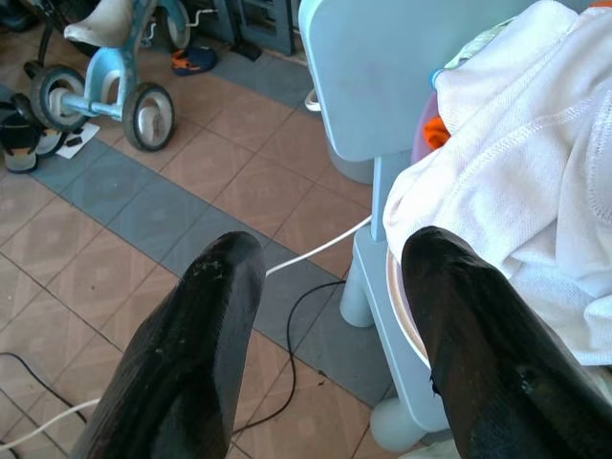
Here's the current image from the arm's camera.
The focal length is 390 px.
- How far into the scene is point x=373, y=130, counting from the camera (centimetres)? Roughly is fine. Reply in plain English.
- It's about 40 cm away.
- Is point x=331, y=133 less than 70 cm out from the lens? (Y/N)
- Y.
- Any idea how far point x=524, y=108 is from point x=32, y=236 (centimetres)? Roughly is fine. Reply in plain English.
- Roughly 115 cm in a straight line.
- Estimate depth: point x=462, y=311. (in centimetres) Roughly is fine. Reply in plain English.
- 7 cm from the camera.
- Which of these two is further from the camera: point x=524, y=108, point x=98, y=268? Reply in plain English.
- Point x=98, y=268 is further.
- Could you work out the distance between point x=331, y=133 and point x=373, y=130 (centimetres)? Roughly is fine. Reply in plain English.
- Looks like 4 cm.
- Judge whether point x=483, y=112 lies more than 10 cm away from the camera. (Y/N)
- Y.
